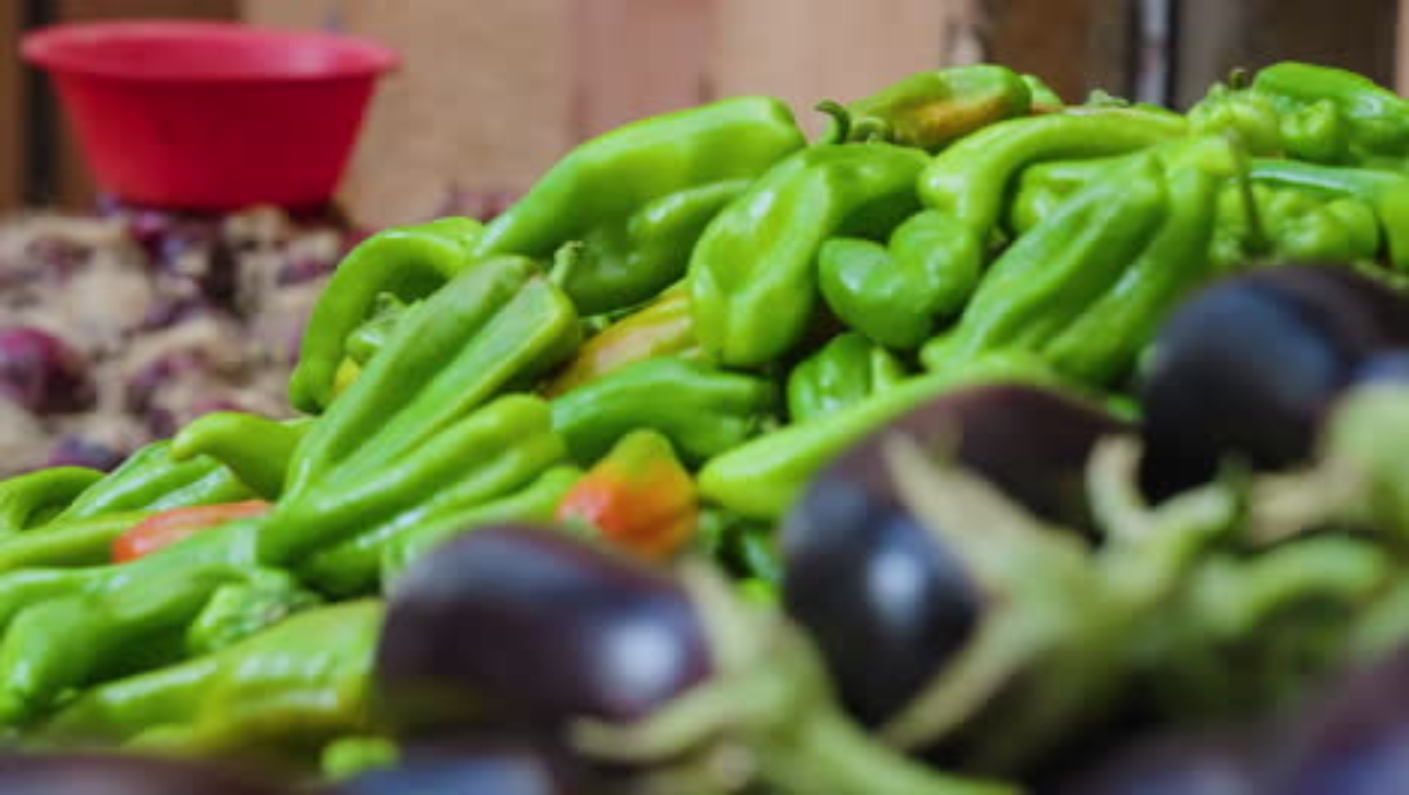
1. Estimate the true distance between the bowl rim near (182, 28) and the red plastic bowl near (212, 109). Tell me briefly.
About 0.20 meters.
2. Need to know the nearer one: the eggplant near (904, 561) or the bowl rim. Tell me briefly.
Closer: the eggplant
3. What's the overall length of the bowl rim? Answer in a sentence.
That's around 0.28 meters.
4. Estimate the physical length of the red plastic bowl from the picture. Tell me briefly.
Somewhere around 0.25 meters.
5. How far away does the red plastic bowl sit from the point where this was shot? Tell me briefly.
2.21 meters, roughly.
